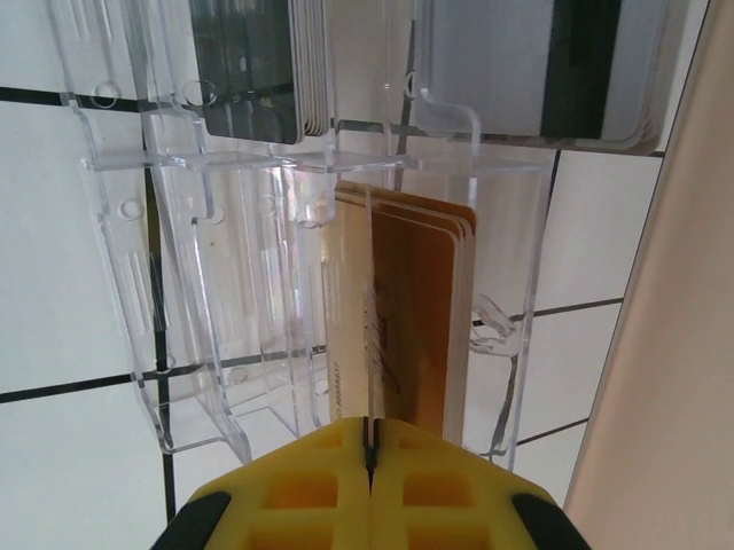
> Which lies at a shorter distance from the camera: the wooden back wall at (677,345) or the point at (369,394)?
the point at (369,394)
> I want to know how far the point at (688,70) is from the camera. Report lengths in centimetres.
approx. 27.3 cm
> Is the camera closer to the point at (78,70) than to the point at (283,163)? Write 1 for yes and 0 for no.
1
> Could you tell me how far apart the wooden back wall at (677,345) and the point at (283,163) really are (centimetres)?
approx. 31.3 cm
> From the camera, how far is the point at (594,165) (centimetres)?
approx. 26.0 cm
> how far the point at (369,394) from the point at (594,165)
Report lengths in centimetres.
approx. 20.6 cm
